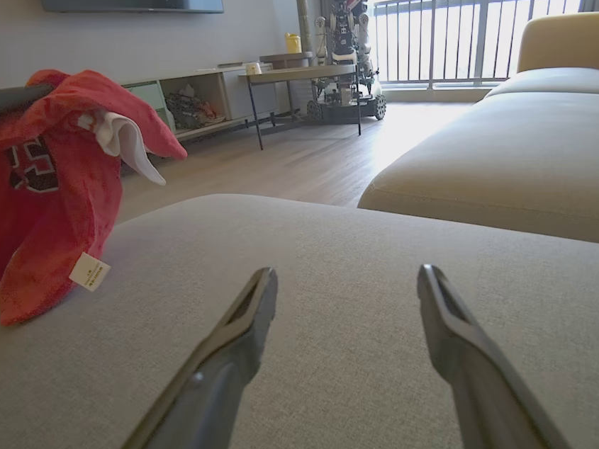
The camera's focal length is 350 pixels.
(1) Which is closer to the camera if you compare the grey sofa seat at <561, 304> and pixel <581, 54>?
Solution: grey sofa seat at <561, 304>
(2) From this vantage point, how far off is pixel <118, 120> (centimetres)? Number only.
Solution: 30.9
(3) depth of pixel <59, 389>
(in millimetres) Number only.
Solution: 229
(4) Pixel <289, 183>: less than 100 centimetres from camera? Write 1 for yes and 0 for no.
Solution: 0
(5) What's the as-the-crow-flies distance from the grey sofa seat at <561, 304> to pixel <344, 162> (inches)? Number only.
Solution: 71.4
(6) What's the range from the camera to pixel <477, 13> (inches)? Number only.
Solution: 126.5
